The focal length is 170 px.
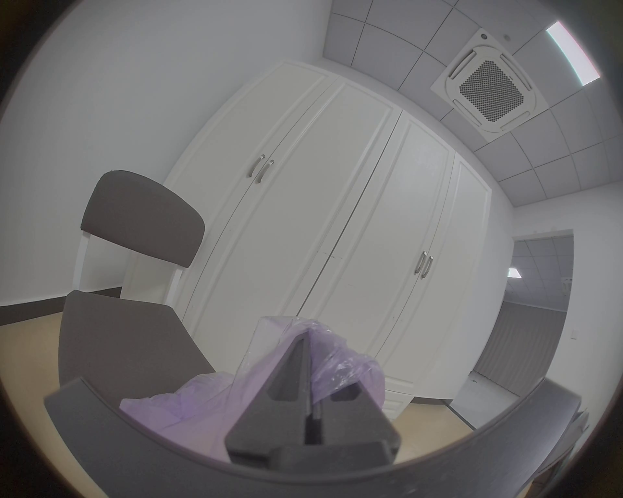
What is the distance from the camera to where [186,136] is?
0.578m

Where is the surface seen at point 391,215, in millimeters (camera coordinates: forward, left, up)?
(650, -336, 143)

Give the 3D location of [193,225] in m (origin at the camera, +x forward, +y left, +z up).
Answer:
(0.498, 0.398, 0.084)

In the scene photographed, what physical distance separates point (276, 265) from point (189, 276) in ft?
1.186

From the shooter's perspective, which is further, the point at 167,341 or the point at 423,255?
the point at 423,255

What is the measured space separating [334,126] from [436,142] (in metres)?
0.595

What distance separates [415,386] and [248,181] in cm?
127.2

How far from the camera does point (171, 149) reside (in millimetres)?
552

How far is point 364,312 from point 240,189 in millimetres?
682

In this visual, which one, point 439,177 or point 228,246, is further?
point 439,177

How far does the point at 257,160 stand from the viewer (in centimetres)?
60.5

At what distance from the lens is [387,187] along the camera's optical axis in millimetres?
653

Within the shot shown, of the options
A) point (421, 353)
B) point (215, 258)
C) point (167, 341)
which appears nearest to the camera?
point (167, 341)

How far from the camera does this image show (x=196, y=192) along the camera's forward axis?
0.586 metres

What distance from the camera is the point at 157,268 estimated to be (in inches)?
21.85

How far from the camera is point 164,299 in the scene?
486mm

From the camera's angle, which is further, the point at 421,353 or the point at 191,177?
the point at 421,353

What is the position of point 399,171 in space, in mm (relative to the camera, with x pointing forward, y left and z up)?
(663, -400, 355)

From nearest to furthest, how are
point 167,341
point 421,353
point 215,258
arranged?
point 167,341 → point 215,258 → point 421,353

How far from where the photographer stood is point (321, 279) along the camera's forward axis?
2.022 feet

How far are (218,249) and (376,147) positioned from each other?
0.796 m

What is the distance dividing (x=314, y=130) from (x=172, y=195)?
0.606 meters

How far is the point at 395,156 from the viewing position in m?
0.664
